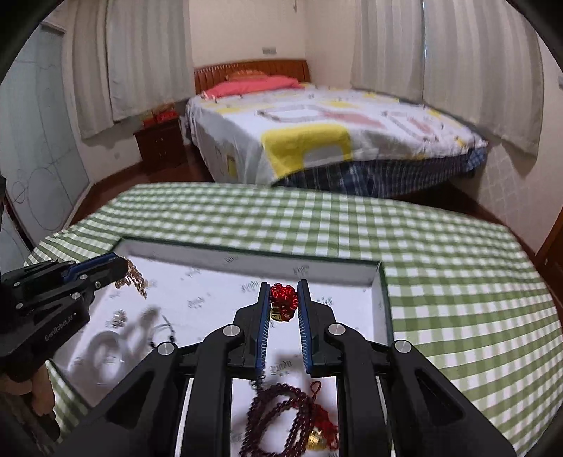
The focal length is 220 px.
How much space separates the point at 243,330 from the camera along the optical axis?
0.078 metres

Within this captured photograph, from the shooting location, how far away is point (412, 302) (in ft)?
0.620

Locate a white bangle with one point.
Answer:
[106,348]

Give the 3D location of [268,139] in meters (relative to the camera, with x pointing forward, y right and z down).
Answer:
(0.394, -0.032, -0.188)

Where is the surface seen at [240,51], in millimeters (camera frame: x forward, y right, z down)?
(1710, -495, -2036)

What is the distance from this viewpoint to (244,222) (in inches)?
12.93

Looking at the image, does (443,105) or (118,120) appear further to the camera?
(118,120)

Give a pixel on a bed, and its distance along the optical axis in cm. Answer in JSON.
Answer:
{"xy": [317, 129], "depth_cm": 42.9}

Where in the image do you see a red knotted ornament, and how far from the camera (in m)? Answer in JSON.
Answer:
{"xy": [282, 297], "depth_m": 0.110}

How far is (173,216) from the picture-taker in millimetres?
357

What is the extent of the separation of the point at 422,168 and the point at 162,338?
85.9cm

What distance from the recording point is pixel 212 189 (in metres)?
0.419

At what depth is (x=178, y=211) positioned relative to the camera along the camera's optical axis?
36.5 cm

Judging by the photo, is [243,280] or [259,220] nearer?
[243,280]

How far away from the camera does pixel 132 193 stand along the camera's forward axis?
451 millimetres

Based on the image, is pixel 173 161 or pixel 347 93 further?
pixel 173 161

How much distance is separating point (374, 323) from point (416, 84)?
170.7cm

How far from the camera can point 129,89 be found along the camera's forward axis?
1310 millimetres

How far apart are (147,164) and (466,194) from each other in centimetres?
272.4

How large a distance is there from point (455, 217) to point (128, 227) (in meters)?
0.629
